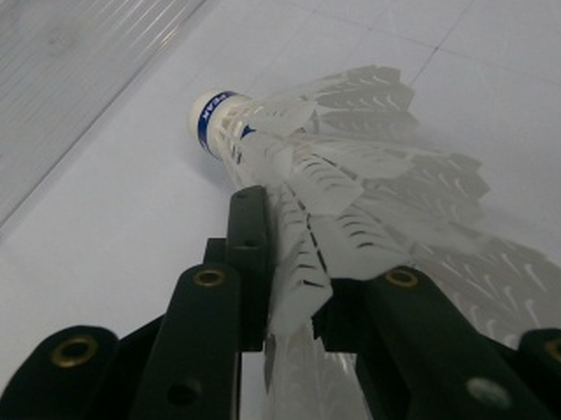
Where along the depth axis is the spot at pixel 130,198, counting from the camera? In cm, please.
16.1 cm

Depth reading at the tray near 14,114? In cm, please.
19.9 cm

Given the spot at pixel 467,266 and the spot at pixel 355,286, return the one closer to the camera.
The spot at pixel 355,286

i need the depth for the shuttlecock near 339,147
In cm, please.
10.8 cm

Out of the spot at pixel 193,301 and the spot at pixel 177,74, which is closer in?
The spot at pixel 193,301

